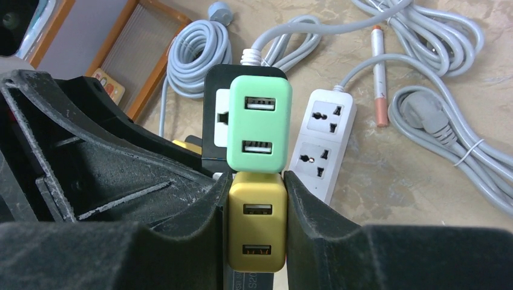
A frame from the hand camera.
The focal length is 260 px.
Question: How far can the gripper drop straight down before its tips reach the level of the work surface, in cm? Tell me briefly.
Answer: The fingertips are 17.7 cm off the work surface.

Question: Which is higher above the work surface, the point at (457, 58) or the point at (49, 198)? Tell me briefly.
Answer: The one that's higher is the point at (49, 198).

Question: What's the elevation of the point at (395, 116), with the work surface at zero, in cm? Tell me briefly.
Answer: Measured up from the work surface, the point at (395, 116) is at 1.7 cm.

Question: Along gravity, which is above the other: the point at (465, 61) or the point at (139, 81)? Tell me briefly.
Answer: The one that's higher is the point at (465, 61).

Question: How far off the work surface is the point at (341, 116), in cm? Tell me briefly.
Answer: Measured up from the work surface, the point at (341, 116) is at 3.4 cm.

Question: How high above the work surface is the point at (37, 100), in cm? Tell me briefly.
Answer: Measured up from the work surface, the point at (37, 100) is at 25.2 cm.

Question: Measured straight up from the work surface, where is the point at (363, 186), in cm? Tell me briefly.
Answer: Measured up from the work surface, the point at (363, 186) is at 0.0 cm.

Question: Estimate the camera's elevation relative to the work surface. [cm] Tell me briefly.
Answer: The lens's height over the work surface is 31.4 cm.

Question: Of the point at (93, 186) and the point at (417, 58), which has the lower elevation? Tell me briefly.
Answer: The one that's lower is the point at (417, 58).

